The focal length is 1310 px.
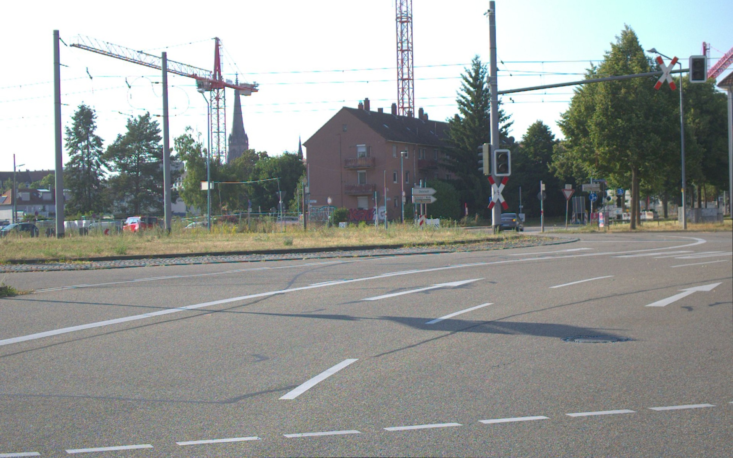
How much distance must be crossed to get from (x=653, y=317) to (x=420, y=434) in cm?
895

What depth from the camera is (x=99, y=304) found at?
771 inches

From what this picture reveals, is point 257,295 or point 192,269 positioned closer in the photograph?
point 257,295

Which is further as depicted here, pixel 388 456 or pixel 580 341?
pixel 580 341

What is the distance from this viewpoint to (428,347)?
13.9 m

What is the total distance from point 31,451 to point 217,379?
3542 millimetres

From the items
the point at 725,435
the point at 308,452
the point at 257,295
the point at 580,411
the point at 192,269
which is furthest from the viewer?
the point at 192,269

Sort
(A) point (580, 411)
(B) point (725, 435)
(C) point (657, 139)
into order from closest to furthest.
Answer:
(B) point (725, 435) < (A) point (580, 411) < (C) point (657, 139)

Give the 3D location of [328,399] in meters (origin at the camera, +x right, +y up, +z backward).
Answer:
(-0.28, -1.37, -10.28)

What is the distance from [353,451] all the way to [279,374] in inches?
145

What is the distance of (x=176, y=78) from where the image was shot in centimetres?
6153

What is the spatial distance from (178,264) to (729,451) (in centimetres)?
2282

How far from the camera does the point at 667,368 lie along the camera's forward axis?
12.1m

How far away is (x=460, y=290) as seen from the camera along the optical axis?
71.7ft

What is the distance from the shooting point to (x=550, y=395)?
410 inches

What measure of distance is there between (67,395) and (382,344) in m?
4.57

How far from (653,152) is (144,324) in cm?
6309

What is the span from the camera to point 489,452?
26.4 ft

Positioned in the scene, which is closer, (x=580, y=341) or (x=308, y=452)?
(x=308, y=452)

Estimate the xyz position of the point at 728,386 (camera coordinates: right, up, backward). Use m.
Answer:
(3.02, -1.34, -10.84)

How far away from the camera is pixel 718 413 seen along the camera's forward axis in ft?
31.4

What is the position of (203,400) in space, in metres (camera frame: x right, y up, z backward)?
(-1.26, -1.38, -10.25)

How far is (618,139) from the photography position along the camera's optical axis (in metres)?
77.2
